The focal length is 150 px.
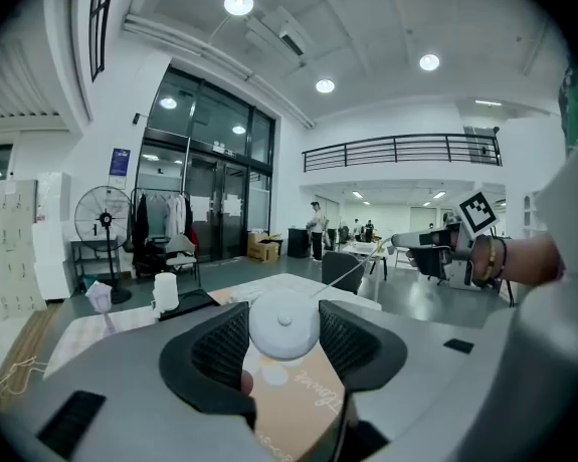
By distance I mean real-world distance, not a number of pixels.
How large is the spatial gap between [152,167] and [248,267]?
2949mm

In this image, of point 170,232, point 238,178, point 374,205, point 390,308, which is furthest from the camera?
point 374,205

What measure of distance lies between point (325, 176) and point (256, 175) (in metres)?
2.356

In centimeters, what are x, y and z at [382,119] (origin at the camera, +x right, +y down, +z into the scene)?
(306.3, -362.2, 385.8)

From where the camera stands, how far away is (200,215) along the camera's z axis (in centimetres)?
315.0

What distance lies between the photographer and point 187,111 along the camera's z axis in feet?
8.226

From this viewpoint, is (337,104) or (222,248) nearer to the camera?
(222,248)

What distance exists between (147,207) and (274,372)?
127.40 inches

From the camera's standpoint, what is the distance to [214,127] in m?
3.136

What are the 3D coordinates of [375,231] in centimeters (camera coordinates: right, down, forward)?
(458.4, 3.0, 751.9)

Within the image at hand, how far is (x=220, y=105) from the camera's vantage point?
312.2cm

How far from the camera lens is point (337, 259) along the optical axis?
149.5 cm

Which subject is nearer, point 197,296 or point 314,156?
point 197,296

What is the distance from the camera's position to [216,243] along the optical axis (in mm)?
3551

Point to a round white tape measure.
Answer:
[284,326]

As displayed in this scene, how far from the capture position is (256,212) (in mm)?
4532

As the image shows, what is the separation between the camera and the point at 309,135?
17.916ft

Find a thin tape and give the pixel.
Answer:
(352, 270)

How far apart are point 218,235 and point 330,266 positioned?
2976mm
